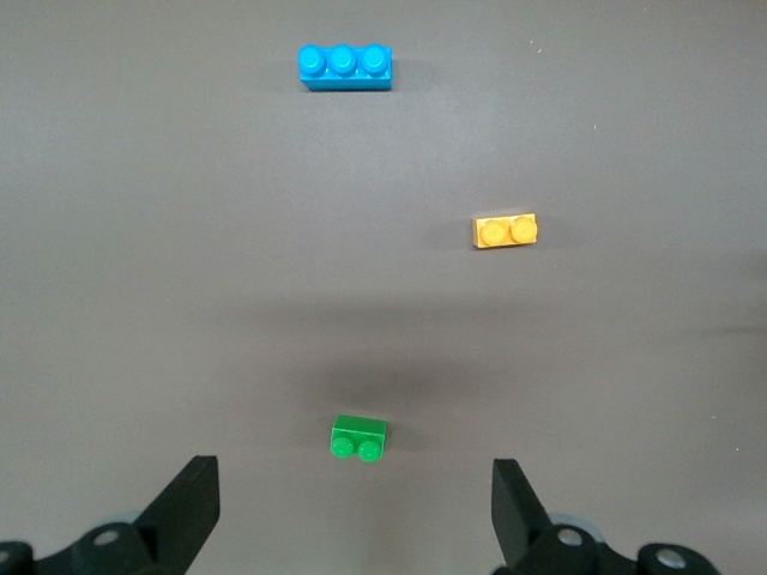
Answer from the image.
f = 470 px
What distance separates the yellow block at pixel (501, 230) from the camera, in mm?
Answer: 485mm
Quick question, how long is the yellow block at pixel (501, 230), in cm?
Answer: 6.5cm
